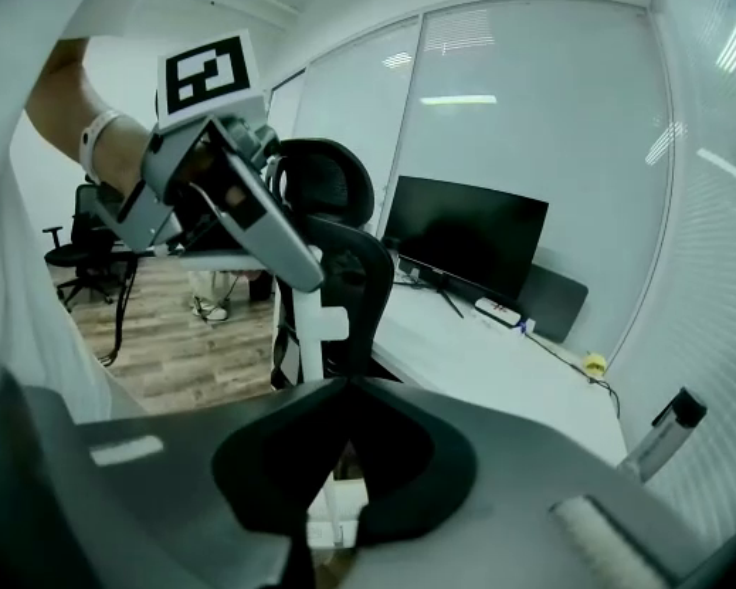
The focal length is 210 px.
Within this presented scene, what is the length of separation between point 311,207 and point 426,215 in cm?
58.6

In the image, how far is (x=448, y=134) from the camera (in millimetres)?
840

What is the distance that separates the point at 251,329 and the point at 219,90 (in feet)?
5.719

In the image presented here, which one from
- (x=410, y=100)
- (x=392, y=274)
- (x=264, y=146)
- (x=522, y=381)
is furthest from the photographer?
(x=410, y=100)

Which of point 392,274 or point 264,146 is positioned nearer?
point 264,146

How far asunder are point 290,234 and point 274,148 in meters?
0.094

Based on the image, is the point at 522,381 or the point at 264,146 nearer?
the point at 264,146

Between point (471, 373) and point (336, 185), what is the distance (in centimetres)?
50.5

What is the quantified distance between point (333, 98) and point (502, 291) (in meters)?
1.776

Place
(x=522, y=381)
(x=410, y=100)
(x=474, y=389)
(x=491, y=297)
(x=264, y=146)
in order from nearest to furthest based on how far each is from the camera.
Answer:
(x=264, y=146) < (x=474, y=389) < (x=522, y=381) < (x=491, y=297) < (x=410, y=100)

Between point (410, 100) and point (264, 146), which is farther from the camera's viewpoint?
point (410, 100)

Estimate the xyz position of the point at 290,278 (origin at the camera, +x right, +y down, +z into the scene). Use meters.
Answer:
(-0.051, -0.010, 0.136)

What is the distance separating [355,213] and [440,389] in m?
0.381

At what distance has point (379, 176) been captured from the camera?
114.0 cm

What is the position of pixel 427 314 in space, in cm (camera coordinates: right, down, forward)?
(20.0, 6.8, 71.8)

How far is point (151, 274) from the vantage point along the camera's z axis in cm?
167.4

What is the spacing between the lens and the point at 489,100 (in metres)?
0.674

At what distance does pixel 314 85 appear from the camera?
1399 millimetres

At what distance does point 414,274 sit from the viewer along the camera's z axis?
3.420 feet

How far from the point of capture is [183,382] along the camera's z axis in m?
0.944

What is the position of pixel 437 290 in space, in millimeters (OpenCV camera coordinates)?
(313, -16, 954)

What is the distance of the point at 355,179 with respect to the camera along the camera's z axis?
36.4 centimetres

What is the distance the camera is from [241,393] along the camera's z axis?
3.440 ft
